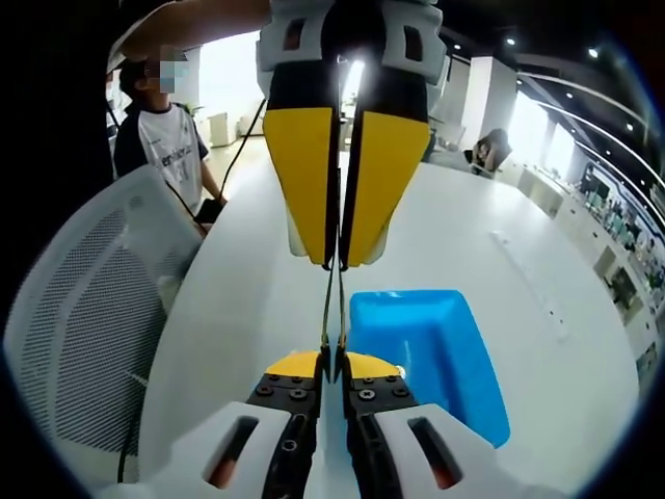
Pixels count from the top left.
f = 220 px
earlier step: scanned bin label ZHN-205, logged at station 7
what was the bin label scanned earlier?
the scanned bin label was ZHN-205.
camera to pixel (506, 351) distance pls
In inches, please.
7.7 in
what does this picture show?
a wide-angle view of a yellow and black gripper over a white table with a blue bin in an office.
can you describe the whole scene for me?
a gripper with yellow and black fingers is held over a white table with a blue plastic bin on it. a person in a white and dark shirt is on the left near a mesh chair, and someone else is at the far end of the table. behind them is a bright office with big windows and ceiling lights.
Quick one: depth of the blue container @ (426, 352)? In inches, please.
7.9 in
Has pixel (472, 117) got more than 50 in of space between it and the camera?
Yes
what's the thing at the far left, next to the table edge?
a mesh-backed chair
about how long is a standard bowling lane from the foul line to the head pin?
it's about 60 feet, or roughly 18 meters.
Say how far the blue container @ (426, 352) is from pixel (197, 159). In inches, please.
36.4 in
